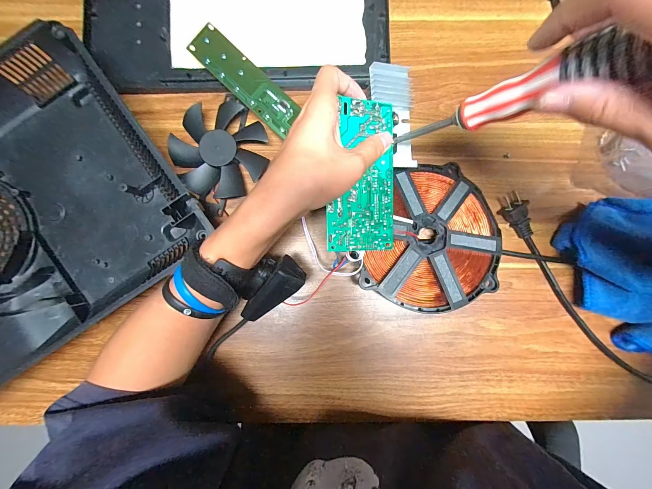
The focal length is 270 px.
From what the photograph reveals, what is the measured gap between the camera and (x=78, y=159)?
30.1cm

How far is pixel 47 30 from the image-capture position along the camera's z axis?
0.269m

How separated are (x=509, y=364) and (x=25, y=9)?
2.292ft

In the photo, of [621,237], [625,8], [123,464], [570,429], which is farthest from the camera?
[570,429]

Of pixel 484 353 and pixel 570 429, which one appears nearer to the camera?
pixel 484 353

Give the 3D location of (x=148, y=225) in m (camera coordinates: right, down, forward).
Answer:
(-0.194, -0.021, 0.301)

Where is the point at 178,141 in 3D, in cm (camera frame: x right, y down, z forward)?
(-16.4, -11.4, 30.5)

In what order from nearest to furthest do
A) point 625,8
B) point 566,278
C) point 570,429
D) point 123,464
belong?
point 625,8
point 123,464
point 566,278
point 570,429

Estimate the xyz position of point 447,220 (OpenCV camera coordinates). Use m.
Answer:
(0.132, -0.026, 0.301)

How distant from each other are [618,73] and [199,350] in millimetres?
333

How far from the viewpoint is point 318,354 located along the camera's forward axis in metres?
0.312

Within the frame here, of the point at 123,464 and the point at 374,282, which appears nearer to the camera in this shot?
the point at 123,464

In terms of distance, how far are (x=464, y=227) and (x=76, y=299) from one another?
429mm

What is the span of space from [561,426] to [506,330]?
24.2cm

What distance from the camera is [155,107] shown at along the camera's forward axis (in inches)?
12.67

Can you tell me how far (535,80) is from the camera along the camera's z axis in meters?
0.164

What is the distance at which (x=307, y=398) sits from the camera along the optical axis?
12.19 inches

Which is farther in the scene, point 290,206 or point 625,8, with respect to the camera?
point 290,206

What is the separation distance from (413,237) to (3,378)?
0.464m

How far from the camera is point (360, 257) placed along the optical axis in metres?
0.283

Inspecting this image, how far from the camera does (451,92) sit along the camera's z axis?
12.93 inches

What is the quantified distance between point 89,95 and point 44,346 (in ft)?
0.905

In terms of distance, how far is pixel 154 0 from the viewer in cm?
32.7
